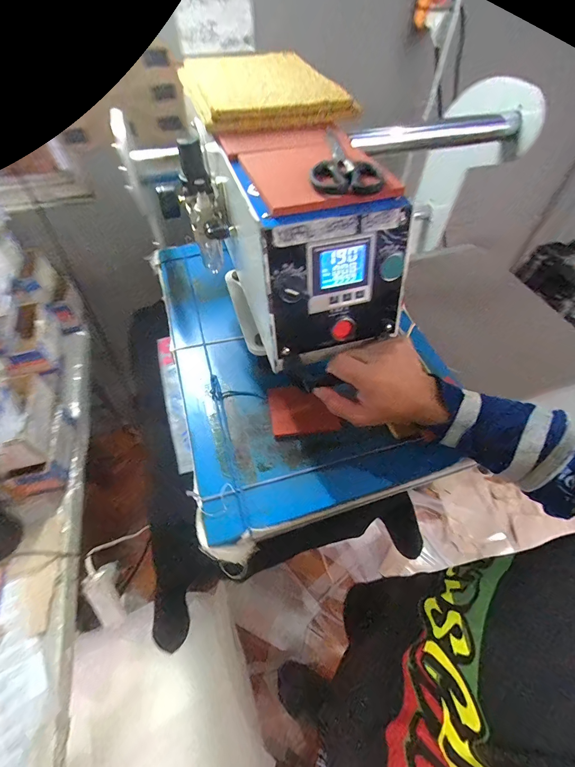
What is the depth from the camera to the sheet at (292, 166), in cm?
36.1
